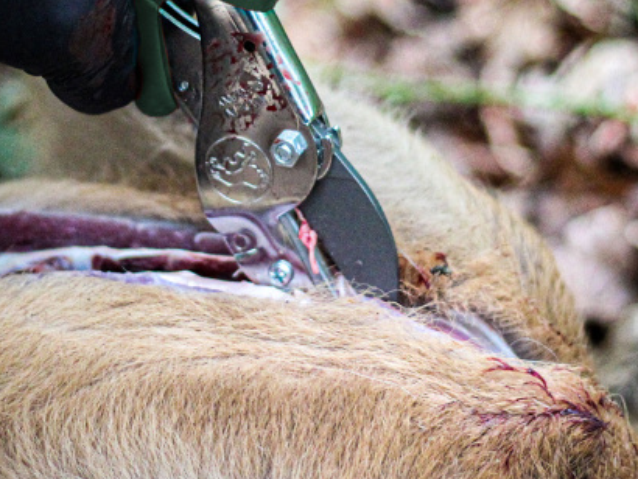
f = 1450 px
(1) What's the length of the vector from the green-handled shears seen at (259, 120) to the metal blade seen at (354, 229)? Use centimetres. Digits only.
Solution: 4.7
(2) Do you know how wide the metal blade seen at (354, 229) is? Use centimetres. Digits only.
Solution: 2.2
